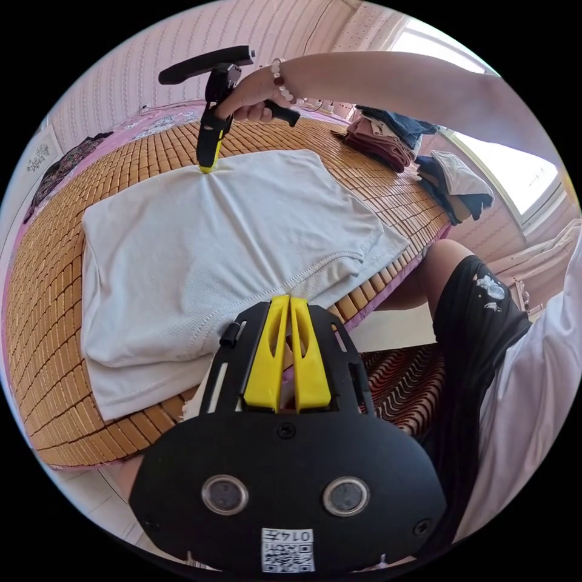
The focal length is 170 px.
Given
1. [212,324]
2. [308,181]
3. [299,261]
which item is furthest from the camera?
[308,181]

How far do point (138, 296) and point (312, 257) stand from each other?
231 mm

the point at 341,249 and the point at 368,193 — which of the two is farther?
the point at 368,193

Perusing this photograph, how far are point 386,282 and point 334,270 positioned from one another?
0.349ft

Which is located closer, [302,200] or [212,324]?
[212,324]

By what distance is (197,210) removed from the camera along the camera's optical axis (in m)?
0.219

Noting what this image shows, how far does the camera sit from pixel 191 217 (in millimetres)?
211

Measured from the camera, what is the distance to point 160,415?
11.9cm

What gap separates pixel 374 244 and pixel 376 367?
33.5 cm

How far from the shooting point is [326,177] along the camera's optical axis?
0.321 meters

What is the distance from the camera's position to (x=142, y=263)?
16.8 centimetres

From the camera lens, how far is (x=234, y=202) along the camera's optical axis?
0.237 metres

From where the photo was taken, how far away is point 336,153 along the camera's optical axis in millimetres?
439

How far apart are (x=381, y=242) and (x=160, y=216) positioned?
37.7 cm

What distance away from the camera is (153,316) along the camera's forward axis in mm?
153

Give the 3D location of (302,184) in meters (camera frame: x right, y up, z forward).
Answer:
(0.020, 0.222, 0.294)

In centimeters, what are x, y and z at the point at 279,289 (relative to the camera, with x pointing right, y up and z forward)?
(-1.5, 0.9, 20.1)

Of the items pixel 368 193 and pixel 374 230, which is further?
pixel 368 193

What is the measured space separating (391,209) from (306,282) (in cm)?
35.6

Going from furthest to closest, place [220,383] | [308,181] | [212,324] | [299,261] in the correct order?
[308,181] > [299,261] > [212,324] > [220,383]

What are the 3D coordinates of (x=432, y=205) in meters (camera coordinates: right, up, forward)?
(0.598, 0.391, 0.514)

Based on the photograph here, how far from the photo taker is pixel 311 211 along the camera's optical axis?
0.269 metres

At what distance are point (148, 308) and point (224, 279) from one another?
9.8 cm
